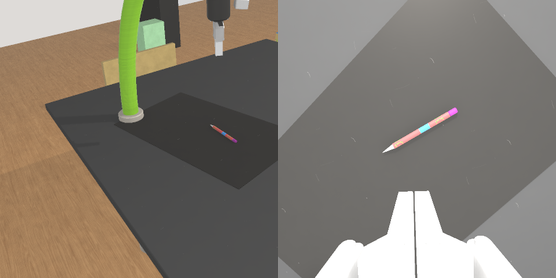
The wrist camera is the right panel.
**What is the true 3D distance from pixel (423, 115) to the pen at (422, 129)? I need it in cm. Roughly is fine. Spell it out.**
two centimetres

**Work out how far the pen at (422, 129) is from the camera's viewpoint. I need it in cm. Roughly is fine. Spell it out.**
thirty-seven centimetres

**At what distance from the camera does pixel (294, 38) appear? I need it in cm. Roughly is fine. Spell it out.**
thirty-six centimetres

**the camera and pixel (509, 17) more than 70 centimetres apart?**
no

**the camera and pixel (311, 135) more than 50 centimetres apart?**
no

